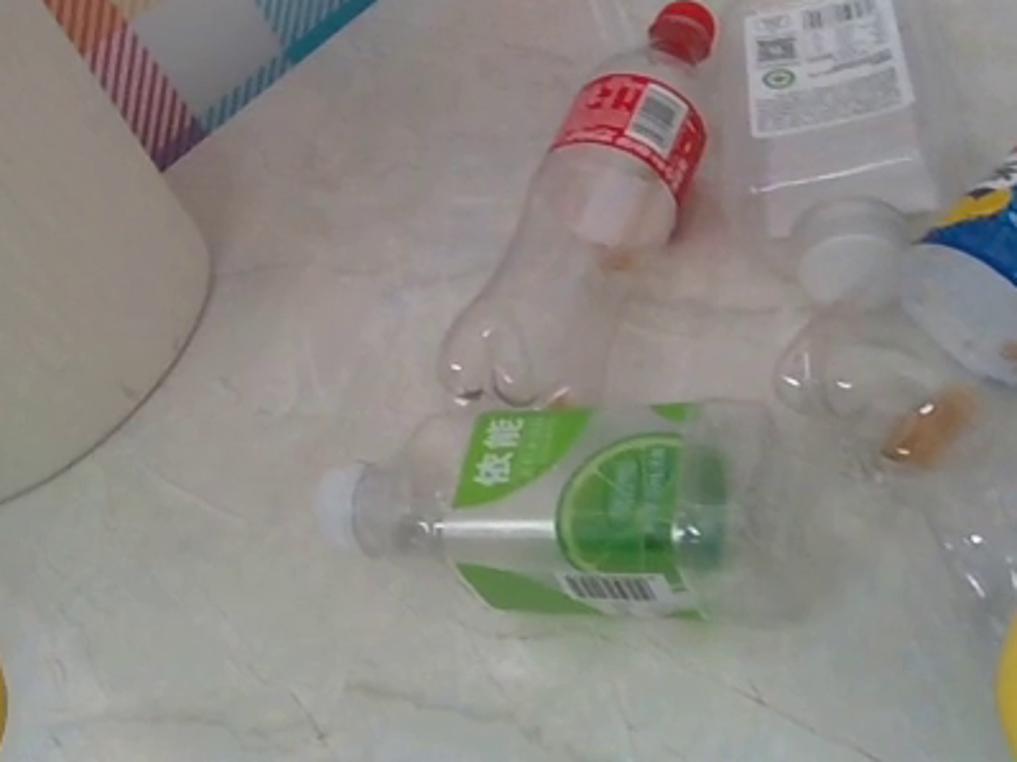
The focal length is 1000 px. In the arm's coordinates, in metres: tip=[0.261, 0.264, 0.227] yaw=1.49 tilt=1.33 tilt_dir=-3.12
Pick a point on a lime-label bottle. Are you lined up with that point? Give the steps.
Lime-label bottle: at (595, 521)
Where the gripper would land if it went straight down: below the image
Gap right in the image ≈ -0.029 m
Gap up in the image ≈ 0.125 m
Image right, in the arm's axes = (cos(yaw), sin(yaw)) = (cos(1.49), sin(1.49)) = (0.081, 0.997)
Image up, in the arm's axes = (-sin(yaw), cos(yaw)) = (-0.997, 0.081)
Move = gap right × image right + gap up × image up = -0.029 × (0.081, 0.997) + 0.125 × (-0.997, 0.081) = (-0.127, -0.019) m
Goal = tip + move = (0.261, 0.264) + (-0.127, -0.019) = (0.134, 0.245) m
Length of the move = √((-0.127)² + (-0.019)²) = 0.128 m
Lined up (within 0.02 m)? 0.128 ≥ 0.02, so no
